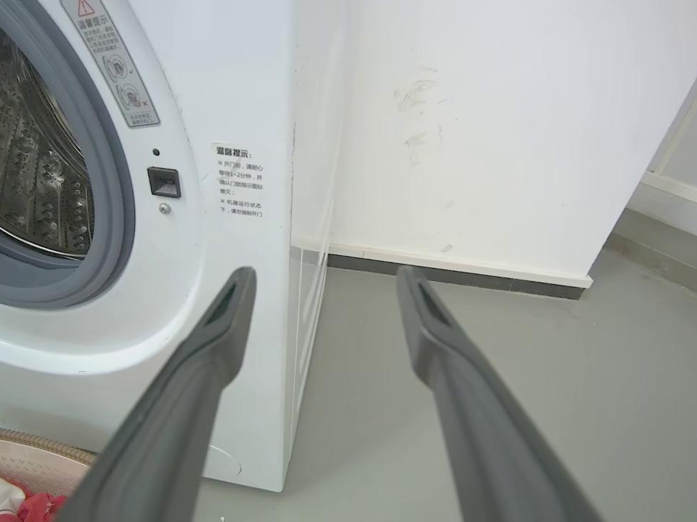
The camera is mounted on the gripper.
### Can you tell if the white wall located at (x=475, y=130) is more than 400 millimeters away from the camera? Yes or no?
Yes.

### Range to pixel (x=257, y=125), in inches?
8.4 inches.

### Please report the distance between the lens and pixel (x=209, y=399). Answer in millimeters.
75 millimeters.

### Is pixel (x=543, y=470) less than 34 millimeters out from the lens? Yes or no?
No.

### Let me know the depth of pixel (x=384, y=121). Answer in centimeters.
81.1 centimeters.

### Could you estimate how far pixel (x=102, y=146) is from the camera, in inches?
9.6 inches.

